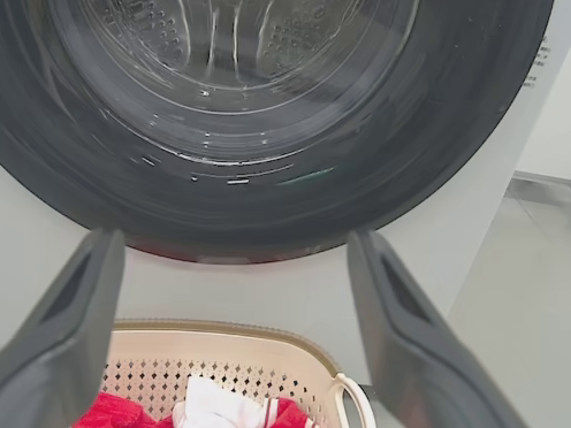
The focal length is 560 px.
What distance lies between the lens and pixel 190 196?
19.94 inches

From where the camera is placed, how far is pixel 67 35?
453mm

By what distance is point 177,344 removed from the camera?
22.12 inches

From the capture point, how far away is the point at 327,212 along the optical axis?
51.5 cm

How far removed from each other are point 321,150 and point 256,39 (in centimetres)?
11.4

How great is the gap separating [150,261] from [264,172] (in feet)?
0.500

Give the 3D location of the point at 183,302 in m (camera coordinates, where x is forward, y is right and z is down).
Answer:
(0.578, -0.104, 0.091)

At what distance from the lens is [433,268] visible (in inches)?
23.36

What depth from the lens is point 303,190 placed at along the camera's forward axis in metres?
0.511

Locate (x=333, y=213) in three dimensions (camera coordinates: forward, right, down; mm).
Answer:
(515, 43, 0)

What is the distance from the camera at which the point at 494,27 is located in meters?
0.441

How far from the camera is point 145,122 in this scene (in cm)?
49.1

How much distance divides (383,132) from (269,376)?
0.259 m

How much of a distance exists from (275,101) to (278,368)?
10.08 inches
